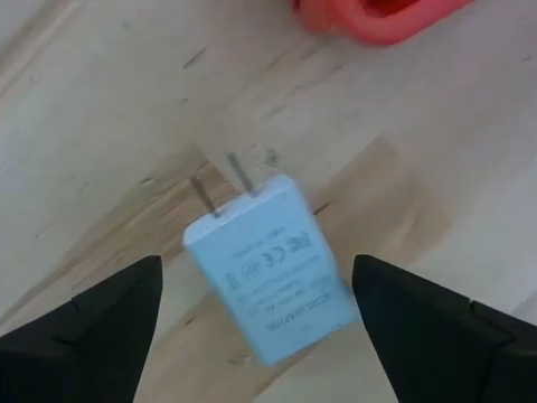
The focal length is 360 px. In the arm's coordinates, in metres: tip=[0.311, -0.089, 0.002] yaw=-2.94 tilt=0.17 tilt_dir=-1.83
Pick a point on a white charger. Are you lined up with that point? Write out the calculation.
White charger: pixel (271, 269)
Spot straight below the gripper: (260, 267)
Gap right in the picture ≈ 0.002 m
Gap up in the picture ≈ 0.002 m
Picture right, in the arm's axes = (cos(yaw), sin(yaw)) = (cos(-2.94), sin(-2.94)) = (-0.980, -0.200)
Picture up, in the arm's axes = (-sin(yaw), cos(yaw)) = (0.200, -0.980)
Move = gap right × picture right + gap up × picture up = 0.002 × (-0.980, -0.200) + 0.002 × (0.200, -0.980) = (-0.002, -0.002) m
Target = tip + move = (0.311, -0.089) + (-0.002, -0.002) = (0.309, -0.091) m
Length of the move = √((-0.002)² + (-0.002)²) = 0.003 m
Lined up (within 0.02 m)? 0.003 < 0.02, so yes
